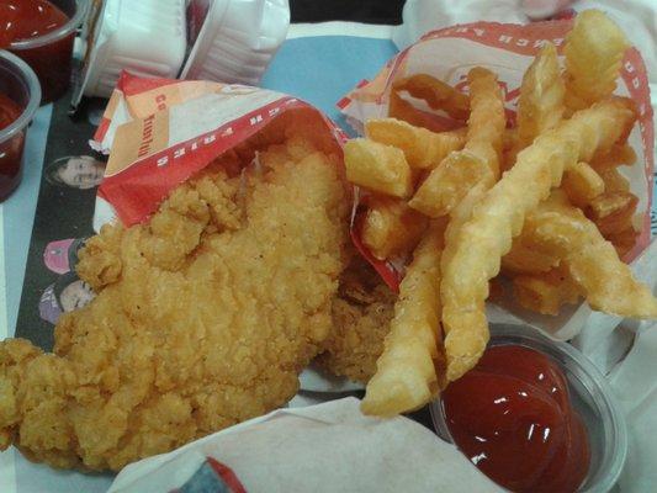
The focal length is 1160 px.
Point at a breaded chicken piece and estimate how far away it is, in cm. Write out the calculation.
Location: (358, 323)
Endpoints: (348, 377), (369, 265)
Size in pixels = sqrt((369 - 348)^2 + (377 - 265)^2) = 114 px
Actual size ≈ 3.8 cm
Depth = focal length * actual size / size in pixels = 1160 * 3.8 / 114 = 38.7 cm
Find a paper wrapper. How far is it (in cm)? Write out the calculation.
Location: (510, 69)
Endpoints: (427, 35), (631, 259)
Size in pixels = sqrt((631 - 427)^2 + (259 - 35)^2) = 303 px
Actual size ≈ 10.7 cm
Depth = focal length * actual size / size in pixels = 1160 * 10.7 / 303 = 41.0 cm
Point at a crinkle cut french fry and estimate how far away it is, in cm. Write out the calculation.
Location: (509, 222)
Endpoints: (448, 377), (613, 99)
Size in pixels = sqrt((613 - 448)^2 + (377 - 99)^2) = 323 px
Actual size ≈ 9.2 cm
Depth = focal length * actual size / size in pixels = 1160 * 9.2 / 323 = 33.0 cm
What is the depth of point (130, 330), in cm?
34.7
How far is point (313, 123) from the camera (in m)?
0.396
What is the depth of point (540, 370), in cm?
39.3
